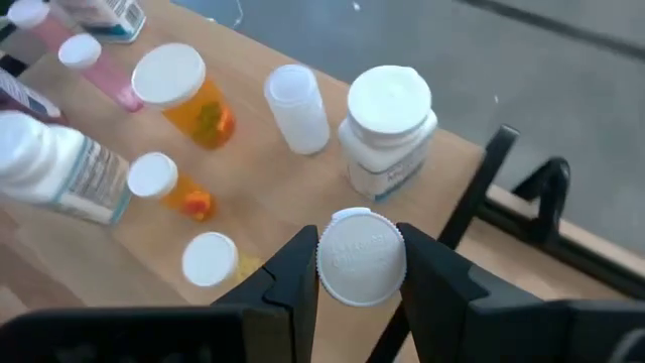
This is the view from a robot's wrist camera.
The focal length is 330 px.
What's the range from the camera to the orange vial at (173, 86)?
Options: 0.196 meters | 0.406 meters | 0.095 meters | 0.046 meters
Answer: 0.196 meters
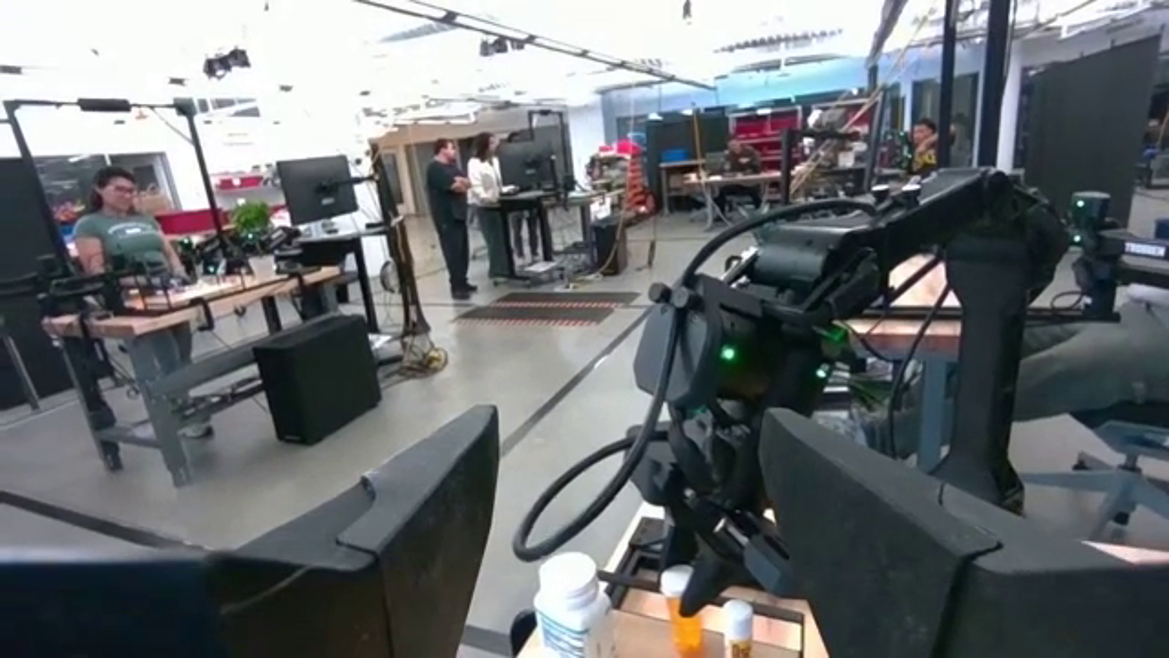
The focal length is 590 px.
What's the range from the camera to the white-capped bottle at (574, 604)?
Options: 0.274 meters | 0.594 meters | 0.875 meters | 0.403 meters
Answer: 0.403 meters
